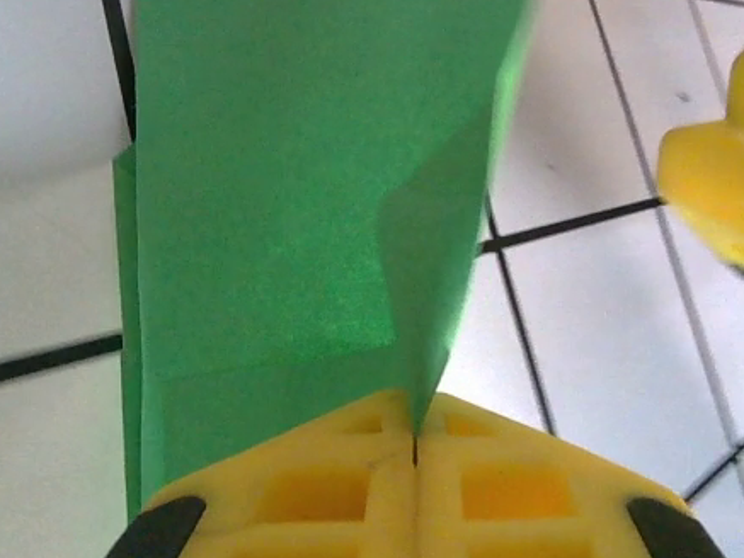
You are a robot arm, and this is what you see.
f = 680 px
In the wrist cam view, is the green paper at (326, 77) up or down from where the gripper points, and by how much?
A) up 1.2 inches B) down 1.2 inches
A
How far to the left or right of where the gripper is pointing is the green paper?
Left 0.6 inches.
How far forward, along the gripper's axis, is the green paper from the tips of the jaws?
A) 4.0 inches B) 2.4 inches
B
